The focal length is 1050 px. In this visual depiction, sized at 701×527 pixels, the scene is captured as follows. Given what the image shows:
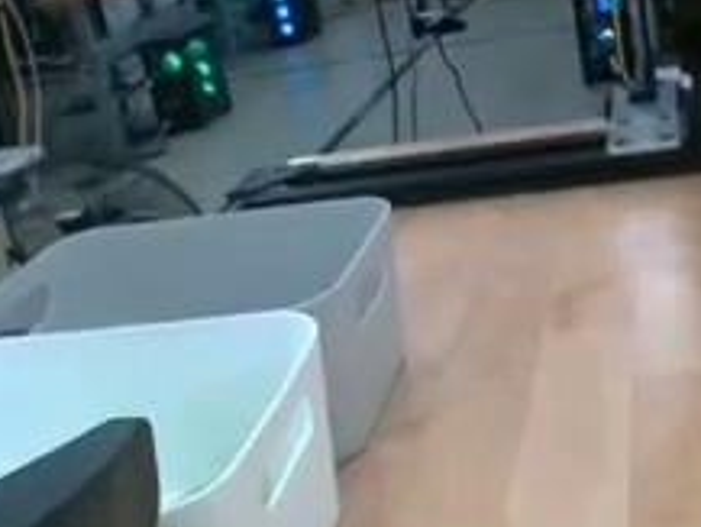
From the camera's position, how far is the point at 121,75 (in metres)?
4.533

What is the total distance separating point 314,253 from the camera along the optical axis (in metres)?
0.551

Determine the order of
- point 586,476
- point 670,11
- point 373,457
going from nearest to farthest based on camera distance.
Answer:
point 586,476 → point 373,457 → point 670,11

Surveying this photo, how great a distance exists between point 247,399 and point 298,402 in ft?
0.201

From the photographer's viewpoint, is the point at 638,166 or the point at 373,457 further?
the point at 638,166

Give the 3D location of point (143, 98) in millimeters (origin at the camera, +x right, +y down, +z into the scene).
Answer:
(-894, -715, 4603)

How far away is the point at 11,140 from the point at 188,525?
447.8 centimetres

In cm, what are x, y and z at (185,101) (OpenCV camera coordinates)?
(-71.7, -70.7, 463.5)

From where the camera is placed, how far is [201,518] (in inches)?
12.01

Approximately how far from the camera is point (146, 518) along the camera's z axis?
104 millimetres

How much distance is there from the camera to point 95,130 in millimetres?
4524

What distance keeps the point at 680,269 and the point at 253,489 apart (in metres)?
0.321

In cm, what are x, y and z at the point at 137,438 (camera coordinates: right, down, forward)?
(-2.1, 1.7, 10.3)

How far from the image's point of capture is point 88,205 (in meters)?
2.952

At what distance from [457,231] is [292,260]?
0.585ft

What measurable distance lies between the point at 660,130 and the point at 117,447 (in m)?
0.688

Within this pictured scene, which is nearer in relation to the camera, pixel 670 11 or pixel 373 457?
pixel 373 457

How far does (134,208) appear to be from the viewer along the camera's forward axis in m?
2.783

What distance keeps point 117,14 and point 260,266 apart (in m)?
4.443

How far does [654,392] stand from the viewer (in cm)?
45.4

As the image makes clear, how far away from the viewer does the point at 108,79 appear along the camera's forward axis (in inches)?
176.69

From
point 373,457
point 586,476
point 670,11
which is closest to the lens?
point 586,476

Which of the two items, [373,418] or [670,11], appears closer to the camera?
[373,418]
